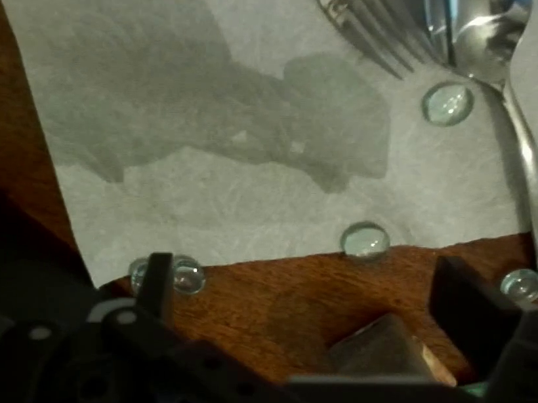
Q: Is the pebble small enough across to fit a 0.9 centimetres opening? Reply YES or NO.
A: NO.
